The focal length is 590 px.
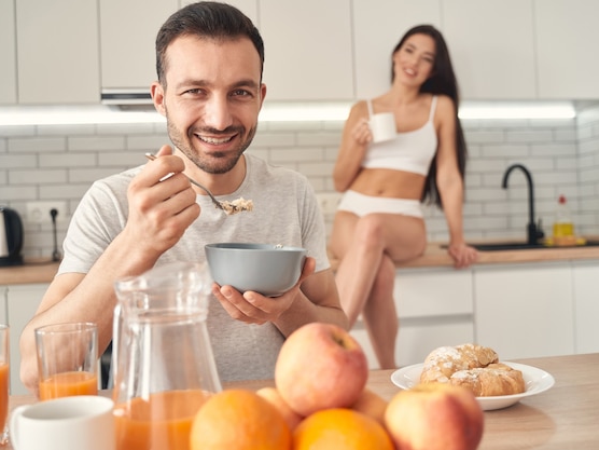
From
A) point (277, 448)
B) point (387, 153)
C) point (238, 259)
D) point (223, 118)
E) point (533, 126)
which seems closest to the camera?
point (277, 448)

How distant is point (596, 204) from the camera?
326cm

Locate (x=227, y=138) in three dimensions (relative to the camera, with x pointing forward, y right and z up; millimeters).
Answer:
(1270, -155, 186)

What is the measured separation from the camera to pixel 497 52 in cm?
288

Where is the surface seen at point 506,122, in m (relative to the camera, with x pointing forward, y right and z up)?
(3.28, 1.15, 0.57)

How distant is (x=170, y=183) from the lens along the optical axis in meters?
0.91

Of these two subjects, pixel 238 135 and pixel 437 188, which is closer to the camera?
pixel 238 135

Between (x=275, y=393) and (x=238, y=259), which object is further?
(x=238, y=259)

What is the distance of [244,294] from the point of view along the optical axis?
810 mm

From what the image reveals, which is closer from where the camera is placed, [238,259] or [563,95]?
[238,259]

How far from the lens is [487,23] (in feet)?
9.42

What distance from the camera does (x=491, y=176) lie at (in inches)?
128

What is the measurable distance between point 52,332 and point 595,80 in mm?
3051

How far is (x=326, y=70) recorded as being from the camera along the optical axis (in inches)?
108

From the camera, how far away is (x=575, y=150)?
337 cm

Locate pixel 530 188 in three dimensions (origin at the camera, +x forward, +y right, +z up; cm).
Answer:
(312, 122, 19)

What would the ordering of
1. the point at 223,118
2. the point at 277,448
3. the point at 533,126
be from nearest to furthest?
the point at 277,448, the point at 223,118, the point at 533,126

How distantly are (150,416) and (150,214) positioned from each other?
453mm

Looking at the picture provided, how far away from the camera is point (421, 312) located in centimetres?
250

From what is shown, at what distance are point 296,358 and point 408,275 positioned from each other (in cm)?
202

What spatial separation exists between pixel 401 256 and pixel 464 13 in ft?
4.18

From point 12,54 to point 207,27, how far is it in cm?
176

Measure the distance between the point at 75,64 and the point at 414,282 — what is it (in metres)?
1.76
